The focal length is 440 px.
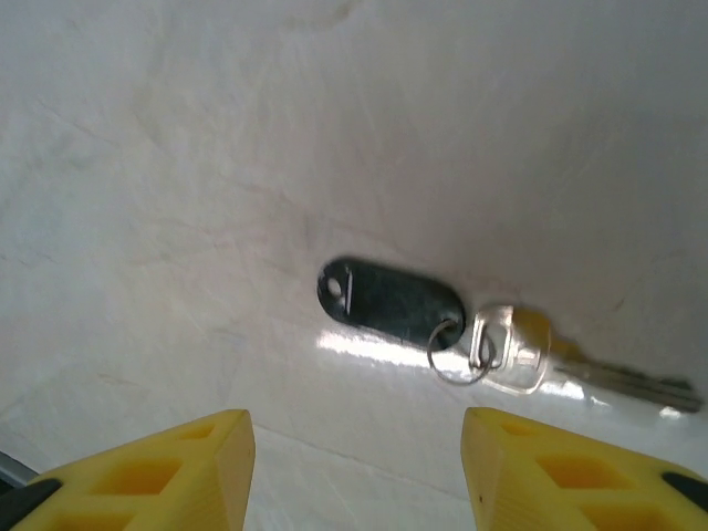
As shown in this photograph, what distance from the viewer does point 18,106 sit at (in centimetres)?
20.7

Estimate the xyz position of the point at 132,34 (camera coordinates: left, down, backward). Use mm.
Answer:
(81, -87, -161)

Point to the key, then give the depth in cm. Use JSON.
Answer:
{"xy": [514, 352], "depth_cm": 11.7}

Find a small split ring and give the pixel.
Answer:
(448, 356)

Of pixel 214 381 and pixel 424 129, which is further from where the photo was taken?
pixel 214 381

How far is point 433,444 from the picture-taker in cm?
13.5

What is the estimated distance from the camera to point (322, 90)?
128mm

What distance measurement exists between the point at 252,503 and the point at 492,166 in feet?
0.55

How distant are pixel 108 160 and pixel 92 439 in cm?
16.1

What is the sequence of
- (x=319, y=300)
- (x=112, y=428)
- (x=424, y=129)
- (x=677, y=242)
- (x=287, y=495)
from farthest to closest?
1. (x=112, y=428)
2. (x=287, y=495)
3. (x=319, y=300)
4. (x=424, y=129)
5. (x=677, y=242)

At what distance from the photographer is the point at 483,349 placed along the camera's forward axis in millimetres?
120

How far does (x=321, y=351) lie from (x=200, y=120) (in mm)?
92

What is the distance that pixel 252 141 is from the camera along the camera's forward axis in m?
0.14

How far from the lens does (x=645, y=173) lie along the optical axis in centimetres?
9.4

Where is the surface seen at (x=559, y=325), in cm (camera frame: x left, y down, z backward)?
(-5.3, 1.5, -11.0)

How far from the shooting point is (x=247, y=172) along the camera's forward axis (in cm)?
14.8

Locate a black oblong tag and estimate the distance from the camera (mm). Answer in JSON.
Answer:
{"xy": [387, 300], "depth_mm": 132}

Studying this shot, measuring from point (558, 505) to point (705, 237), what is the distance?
7.0cm

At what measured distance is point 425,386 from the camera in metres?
0.13

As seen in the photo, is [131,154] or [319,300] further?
[131,154]
